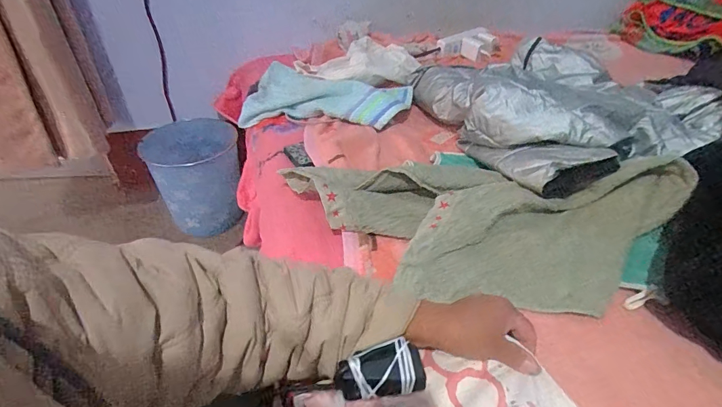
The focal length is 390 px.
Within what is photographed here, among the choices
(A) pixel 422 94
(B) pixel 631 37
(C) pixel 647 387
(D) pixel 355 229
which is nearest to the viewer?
(C) pixel 647 387

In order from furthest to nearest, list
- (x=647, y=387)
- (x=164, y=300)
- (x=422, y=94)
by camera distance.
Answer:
(x=422, y=94)
(x=647, y=387)
(x=164, y=300)

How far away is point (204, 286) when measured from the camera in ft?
0.910

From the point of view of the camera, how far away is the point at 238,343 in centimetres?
28.2

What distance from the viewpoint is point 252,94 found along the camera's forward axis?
854 millimetres

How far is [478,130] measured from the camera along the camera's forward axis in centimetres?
65.1

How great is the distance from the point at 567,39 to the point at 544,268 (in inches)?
40.55

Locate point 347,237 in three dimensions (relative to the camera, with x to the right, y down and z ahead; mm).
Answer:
(-19, 46, 533)

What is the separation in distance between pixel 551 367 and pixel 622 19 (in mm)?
1312

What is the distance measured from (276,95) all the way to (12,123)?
0.537m

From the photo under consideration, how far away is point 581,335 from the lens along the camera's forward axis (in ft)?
1.383

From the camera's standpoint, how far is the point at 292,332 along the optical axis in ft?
1.008

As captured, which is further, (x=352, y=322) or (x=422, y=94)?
(x=422, y=94)

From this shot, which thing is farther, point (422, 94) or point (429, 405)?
point (422, 94)

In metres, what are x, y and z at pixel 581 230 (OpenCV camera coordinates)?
(0.301, 0.036, 0.529)

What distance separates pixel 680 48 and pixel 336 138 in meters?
1.093

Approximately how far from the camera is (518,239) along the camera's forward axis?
51.4 cm

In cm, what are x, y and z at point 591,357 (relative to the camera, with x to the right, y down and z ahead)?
(24.0, 16.0, 40.4)

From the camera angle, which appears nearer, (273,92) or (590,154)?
(590,154)

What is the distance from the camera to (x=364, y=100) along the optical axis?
77.6cm

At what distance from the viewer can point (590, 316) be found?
0.439 meters

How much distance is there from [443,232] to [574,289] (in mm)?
166

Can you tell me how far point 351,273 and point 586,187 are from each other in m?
0.404
